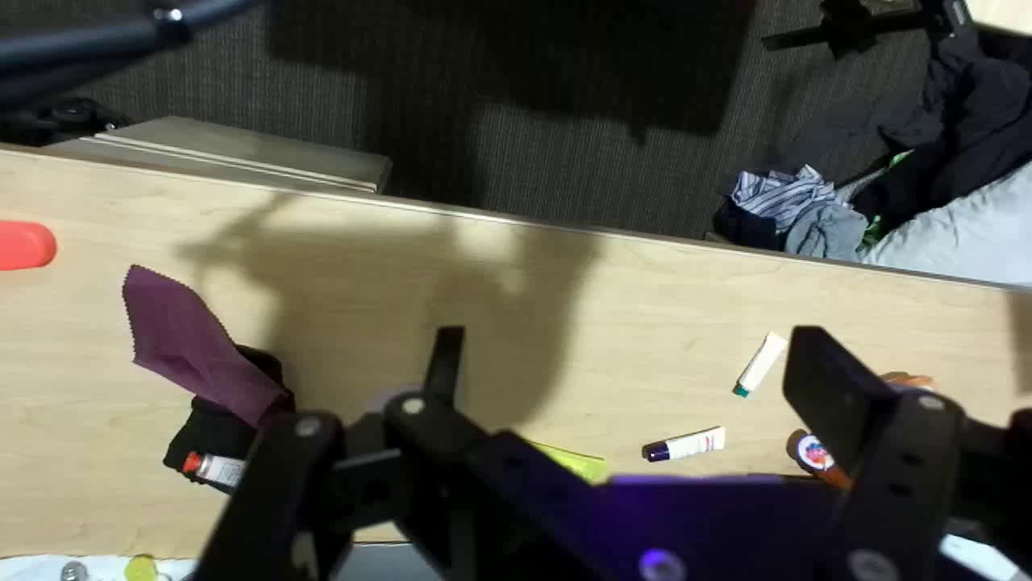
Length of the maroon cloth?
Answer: About 16cm
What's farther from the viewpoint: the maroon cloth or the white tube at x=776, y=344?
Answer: The white tube
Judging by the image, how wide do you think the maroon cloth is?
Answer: About 6cm
